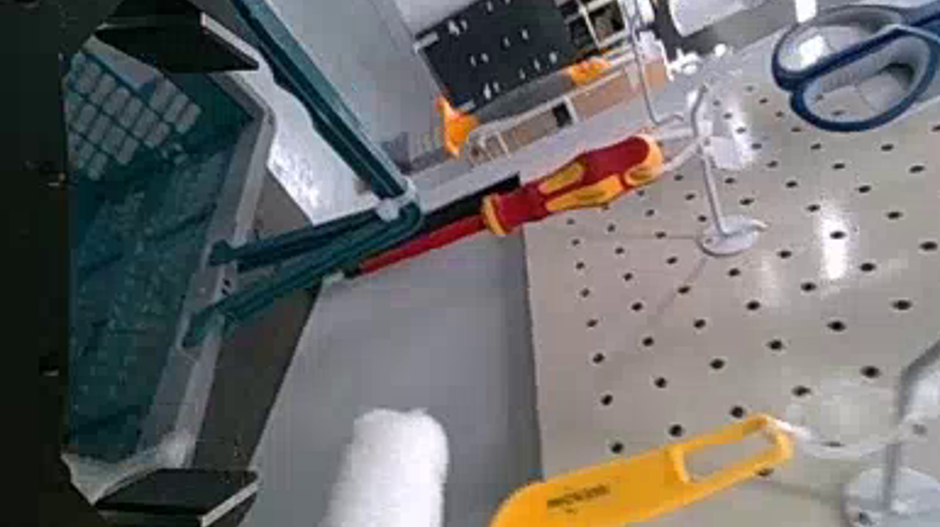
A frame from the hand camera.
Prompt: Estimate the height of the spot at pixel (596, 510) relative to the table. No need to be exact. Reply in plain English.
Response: It's 4 in up.

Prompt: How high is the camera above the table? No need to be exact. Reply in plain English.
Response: It's 10 in up.

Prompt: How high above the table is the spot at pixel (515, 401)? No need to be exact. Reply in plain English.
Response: Its height is 0 in.

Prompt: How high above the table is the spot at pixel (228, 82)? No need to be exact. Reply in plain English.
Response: Its height is 9 in.

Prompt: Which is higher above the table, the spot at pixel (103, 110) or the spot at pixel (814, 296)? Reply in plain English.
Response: The spot at pixel (103, 110) is higher.

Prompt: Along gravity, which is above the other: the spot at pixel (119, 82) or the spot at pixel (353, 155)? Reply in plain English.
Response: The spot at pixel (119, 82) is higher.

